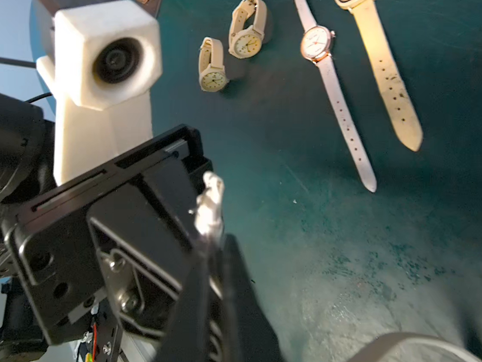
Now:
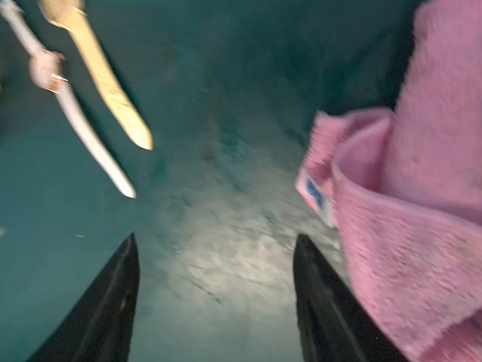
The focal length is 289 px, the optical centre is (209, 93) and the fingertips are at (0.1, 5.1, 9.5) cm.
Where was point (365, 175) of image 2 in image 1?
out of view
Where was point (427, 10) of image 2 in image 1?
out of view
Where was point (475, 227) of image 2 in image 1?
out of view
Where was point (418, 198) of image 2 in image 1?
out of view
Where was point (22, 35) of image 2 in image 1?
[303, 10]
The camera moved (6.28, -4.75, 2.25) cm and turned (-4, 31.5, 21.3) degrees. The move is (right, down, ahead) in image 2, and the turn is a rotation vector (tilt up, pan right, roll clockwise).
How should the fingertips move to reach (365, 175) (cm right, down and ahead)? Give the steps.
In image 1: out of view, so can't triangulate
Depth ≈ 14.1 cm
Right of the camera ≈ 7.6 cm
Down from the camera ≈ 3.7 cm
Offset = (right, down, depth) − fingertips = (7.6, 3.7, 14.1) − (0.1, 5.1, 9.5) = (7.5, -1.4, 4.6) cm
If I closed now, would that point be between the fingertips? no
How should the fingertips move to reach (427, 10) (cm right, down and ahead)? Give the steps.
In image 1: out of view, so can't triangulate
Depth ≈ 13.5 cm
Right of the camera ≈ 10.2 cm
Down from the camera ≈ -3.6 cm
Offset = (right, down, depth) − fingertips = (10.2, -3.6, 13.5) − (0.1, 5.1, 9.5) = (10.1, -8.7, 4.0) cm
If I closed now, would that point be between the fingertips? no
